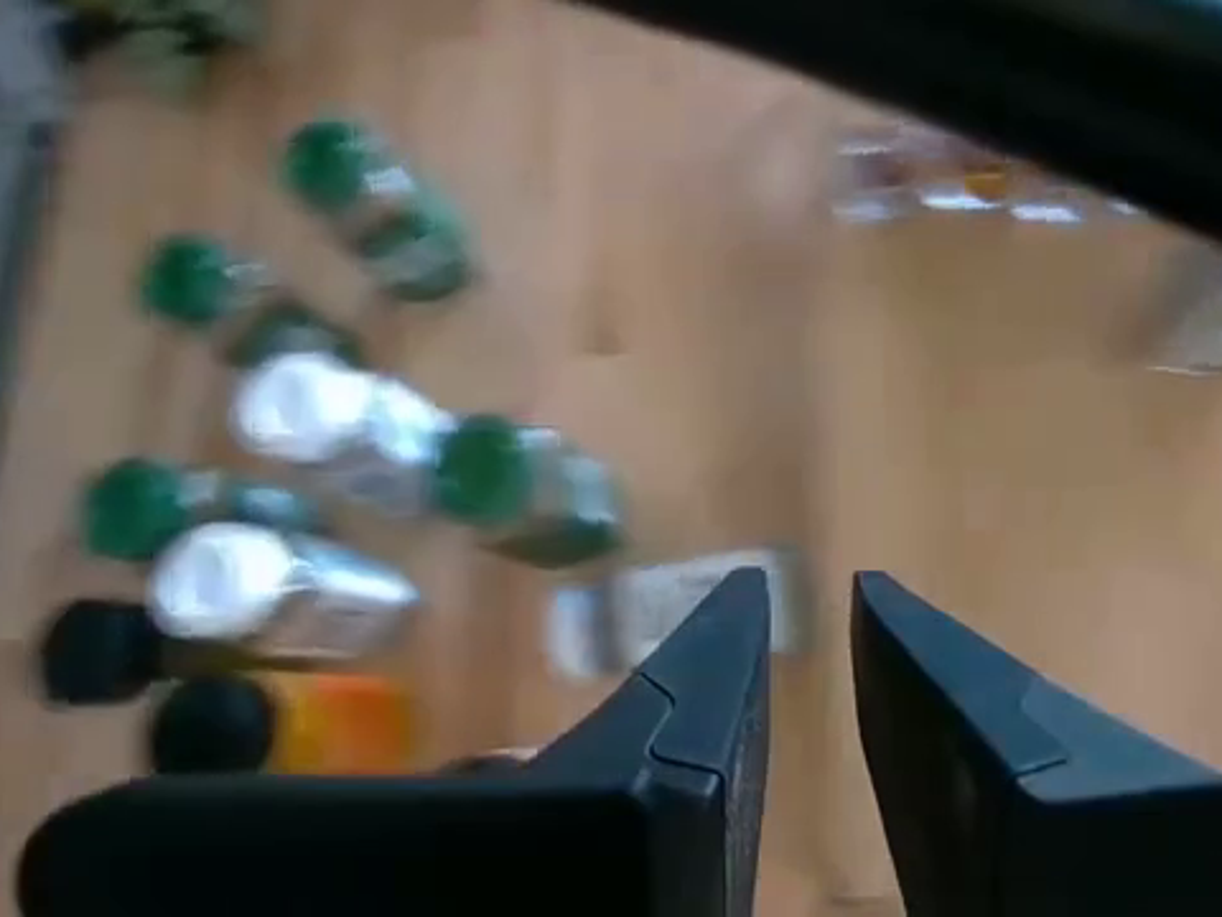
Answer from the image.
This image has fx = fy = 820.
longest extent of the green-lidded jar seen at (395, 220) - 10.8 cm
